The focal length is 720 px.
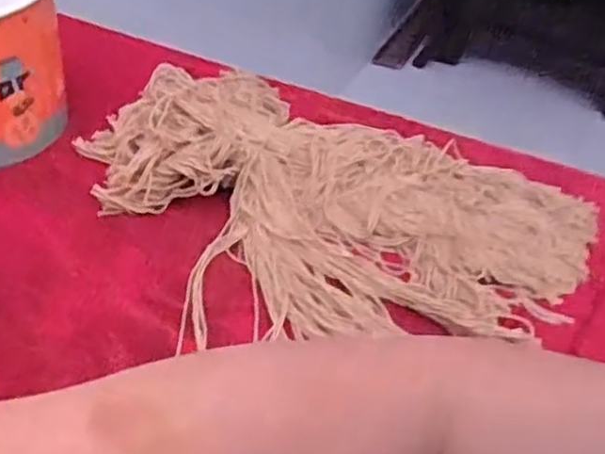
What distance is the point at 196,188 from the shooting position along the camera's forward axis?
1.782ft

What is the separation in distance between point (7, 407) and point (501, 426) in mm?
187

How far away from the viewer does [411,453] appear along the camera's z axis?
0.282 metres

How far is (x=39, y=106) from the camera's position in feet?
1.922

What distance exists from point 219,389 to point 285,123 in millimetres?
339

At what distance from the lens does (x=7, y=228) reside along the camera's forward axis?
52.3cm

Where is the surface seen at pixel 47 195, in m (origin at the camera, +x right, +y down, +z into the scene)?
(-0.199, -0.025, 0.564)

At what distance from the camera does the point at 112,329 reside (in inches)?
19.02

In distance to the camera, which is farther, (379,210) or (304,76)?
(304,76)

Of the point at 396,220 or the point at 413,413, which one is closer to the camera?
the point at 413,413

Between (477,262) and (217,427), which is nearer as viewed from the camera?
(217,427)

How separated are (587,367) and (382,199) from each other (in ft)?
0.878

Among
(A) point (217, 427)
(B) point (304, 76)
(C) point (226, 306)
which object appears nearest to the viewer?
(A) point (217, 427)

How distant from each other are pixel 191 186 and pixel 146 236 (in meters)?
0.051

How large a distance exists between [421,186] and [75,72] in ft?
1.630

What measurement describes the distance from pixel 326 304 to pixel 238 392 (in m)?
0.205

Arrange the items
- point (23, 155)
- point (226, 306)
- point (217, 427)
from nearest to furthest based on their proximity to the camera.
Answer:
point (217, 427) < point (226, 306) < point (23, 155)

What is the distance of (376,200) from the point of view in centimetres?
54.5

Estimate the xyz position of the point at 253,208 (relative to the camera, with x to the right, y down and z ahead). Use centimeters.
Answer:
(-3.7, -1.4, 54.1)

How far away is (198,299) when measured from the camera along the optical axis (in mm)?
483

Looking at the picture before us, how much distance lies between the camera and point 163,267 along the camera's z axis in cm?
52.0

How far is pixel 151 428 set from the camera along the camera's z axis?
0.263 meters

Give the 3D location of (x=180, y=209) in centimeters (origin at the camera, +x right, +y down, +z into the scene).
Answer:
(-9.4, -1.3, 55.2)
